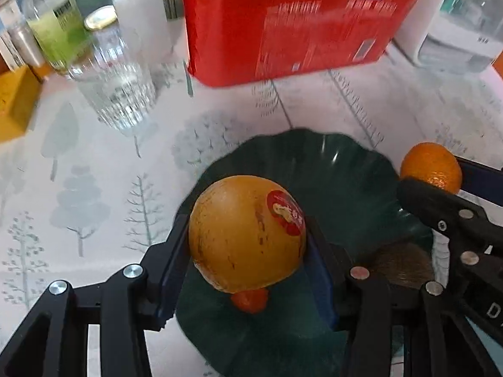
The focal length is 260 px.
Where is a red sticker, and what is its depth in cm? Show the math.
Pixel: (286, 213)
Opposite edges: (269, 192), (303, 231)
Apparent size = sqrt((303 - 269)**2 + (231 - 192)**2) = 52 px
Actual size ~ 2.1 cm
Distance from the camera = focal length * actual size / apparent size = 260 * 2.1 / 52 = 10.5 cm
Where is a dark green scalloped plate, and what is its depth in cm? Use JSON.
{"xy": [330, 166], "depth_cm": 24.3}
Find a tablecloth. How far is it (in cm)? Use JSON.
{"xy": [74, 208], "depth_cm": 22.8}
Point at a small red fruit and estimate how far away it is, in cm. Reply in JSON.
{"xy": [251, 300], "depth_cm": 17.5}
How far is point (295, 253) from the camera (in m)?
0.10
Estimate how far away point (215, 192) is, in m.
0.11
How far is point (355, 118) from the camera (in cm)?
29.1
